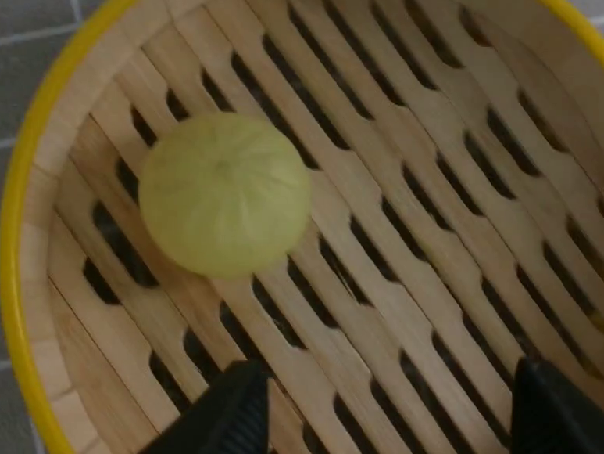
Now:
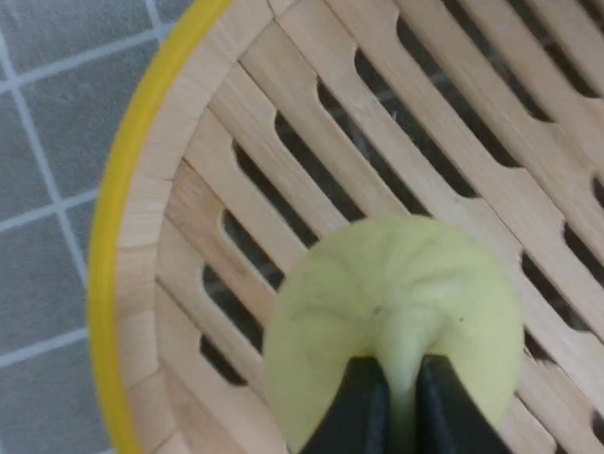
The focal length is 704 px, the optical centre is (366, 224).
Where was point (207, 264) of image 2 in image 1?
[99, 201]
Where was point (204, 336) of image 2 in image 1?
[88, 259]
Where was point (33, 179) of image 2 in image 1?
out of view
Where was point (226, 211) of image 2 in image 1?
[119, 159]
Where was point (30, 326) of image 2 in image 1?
out of view
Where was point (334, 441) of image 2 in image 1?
on the gripper
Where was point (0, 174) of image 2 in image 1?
out of view
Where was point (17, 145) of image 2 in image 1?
out of view
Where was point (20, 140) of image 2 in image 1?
out of view
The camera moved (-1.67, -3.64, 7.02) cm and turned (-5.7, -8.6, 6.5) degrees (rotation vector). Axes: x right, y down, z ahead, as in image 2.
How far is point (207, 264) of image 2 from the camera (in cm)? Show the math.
Match in image 1: (99, 201)
Lens distortion: small
Without the rotation = (99, 201) rotated by (5.7, 8.6, -6.5) degrees = (208, 157)
Disparity in y = 157 - 264 = -107 px
Pixels from centre = 157 - 224 = -67 px
Depth = (focal length * move down - pixels from centre * move ahead) / disparity = (704 * (-3.64) - (-67) * 7.02) / (-107) = (-2562.56 - (-470.34)) / (-107) = -2092.22 / (-107) = 19.6 cm
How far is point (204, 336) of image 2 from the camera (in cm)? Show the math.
Match in image 1: (88, 259)
Lens distortion: small
Without the rotation = (88, 259) rotated by (5.7, 8.6, -6.5) degrees = (206, 213)
Disparity in y = 213 - 336 = -123 px
Pixels from centre = 213 - 224 = -11 px
Depth = (focal length * move down - pixels from centre * move ahead) / disparity = (704 * (-3.64) - (-11) * 7.02) / (-123) = (-2562.56 - (-77.22)) / (-123) = -2485.34 / (-123) = 20.2 cm
